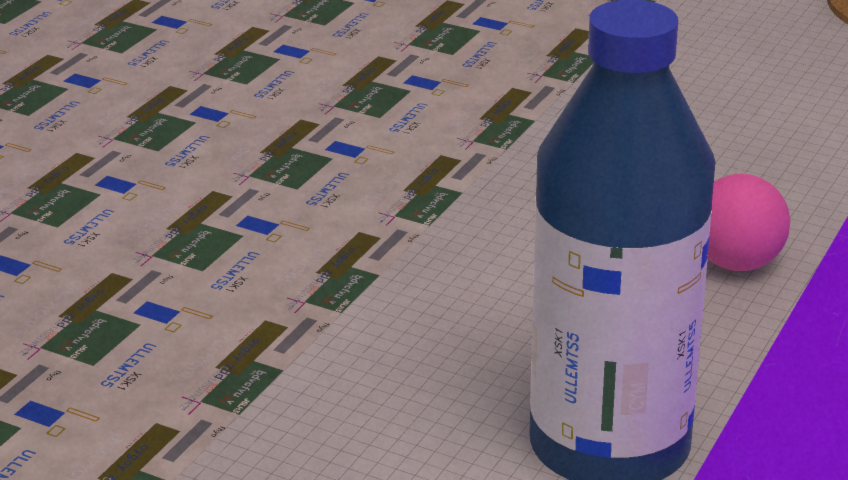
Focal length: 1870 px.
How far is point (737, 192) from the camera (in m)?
0.804
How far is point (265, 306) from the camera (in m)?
2.425
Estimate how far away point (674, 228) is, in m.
0.644
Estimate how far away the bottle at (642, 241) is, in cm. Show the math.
Actual size ≈ 6.1 cm
Edge pixels: (535, 237), (708, 244)
Size in the image = sqrt((708 - 535)^2 + (244 - 237)^2) = 173 px
Depth = focal length * actual size / size in the image = 1870 * 6.1 / 173 = 65.9 cm
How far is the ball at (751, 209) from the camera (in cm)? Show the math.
Actual size ≈ 4.1 cm
Edge pixels: (746, 270), (754, 175)
Size in the image = sqrt((754 - 746)^2 + (270 - 175)^2) = 95 px
Depth = focal length * actual size / size in the image = 1870 * 4.1 / 95 = 80.7 cm
